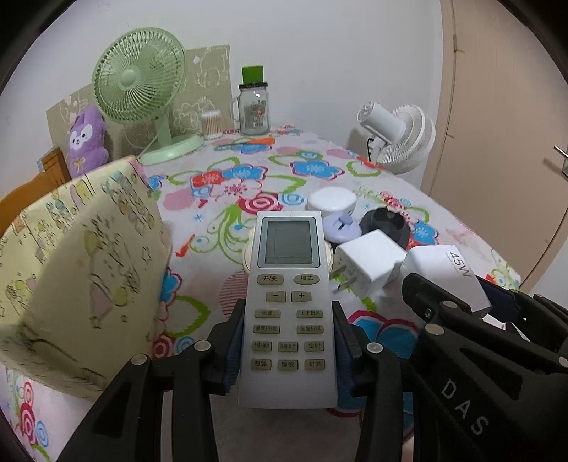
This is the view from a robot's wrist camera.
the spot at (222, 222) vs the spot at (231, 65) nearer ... The spot at (222, 222)
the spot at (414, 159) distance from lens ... 582 millimetres
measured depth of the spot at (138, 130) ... 453 millimetres
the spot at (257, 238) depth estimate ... 135 millimetres
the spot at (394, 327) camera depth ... 133 millimetres
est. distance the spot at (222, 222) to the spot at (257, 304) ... 142 millimetres
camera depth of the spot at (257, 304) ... 106 millimetres
